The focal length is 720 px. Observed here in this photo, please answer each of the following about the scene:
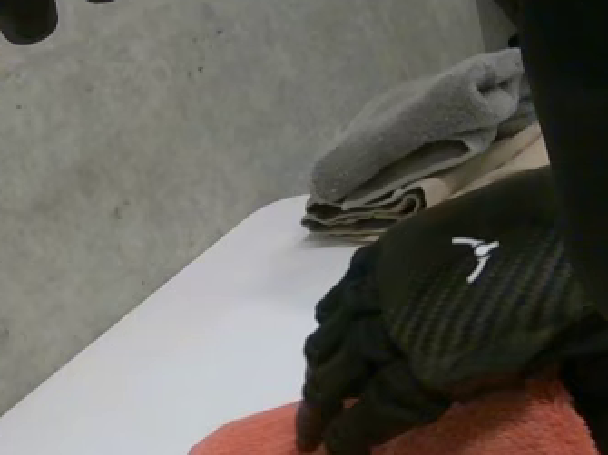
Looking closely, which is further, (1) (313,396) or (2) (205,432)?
(2) (205,432)

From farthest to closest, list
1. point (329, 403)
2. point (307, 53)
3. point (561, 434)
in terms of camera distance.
point (307, 53), point (329, 403), point (561, 434)

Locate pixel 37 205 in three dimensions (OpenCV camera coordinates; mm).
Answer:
(-286, -23, 740)

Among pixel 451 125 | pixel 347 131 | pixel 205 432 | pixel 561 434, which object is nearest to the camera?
pixel 561 434

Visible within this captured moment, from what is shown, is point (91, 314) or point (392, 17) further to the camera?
point (392, 17)

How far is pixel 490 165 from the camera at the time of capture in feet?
2.012

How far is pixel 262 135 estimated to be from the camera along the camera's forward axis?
3.427ft

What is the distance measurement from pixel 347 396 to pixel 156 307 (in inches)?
21.08

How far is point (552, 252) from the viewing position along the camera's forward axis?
0.252 metres

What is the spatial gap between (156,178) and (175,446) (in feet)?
1.483

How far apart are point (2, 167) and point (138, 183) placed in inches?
7.03

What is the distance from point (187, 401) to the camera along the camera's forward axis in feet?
1.783

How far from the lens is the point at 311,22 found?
1.169 meters

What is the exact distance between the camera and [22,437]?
60.6 centimetres

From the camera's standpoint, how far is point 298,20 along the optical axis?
1144 mm

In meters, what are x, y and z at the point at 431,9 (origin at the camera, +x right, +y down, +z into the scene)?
(0.259, -0.451, 1.512)

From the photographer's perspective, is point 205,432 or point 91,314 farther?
point 91,314

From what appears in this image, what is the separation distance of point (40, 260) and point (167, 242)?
7.10 inches

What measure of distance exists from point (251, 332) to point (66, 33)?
1.394 ft

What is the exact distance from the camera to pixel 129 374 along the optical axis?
640 mm

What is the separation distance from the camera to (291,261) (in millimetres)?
744

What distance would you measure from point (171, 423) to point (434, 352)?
322 mm

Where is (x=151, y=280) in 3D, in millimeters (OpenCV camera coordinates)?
(-185, 64, 850)
